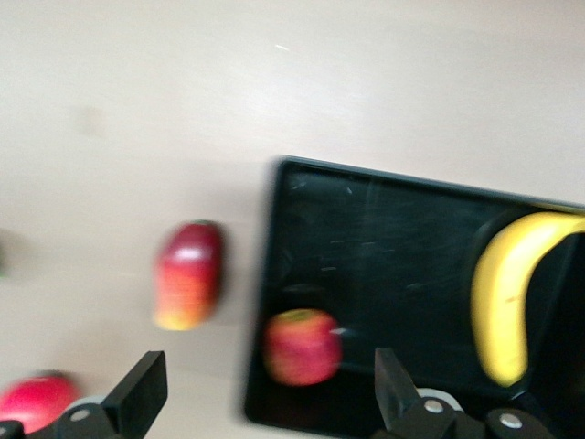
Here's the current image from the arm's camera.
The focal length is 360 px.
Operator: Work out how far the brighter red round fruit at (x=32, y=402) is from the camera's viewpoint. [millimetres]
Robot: Its depth is about 385 mm.
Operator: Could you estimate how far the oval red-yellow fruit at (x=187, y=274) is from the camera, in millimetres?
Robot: Somewhere near 336 mm.
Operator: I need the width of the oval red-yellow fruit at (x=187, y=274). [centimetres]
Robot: It measures about 7 cm.
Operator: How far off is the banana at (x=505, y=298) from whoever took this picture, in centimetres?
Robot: 34 cm, roughly.
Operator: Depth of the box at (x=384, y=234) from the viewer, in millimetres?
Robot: Depth: 370 mm.
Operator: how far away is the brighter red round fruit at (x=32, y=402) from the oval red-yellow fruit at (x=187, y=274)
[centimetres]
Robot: Somewhere around 24 cm.
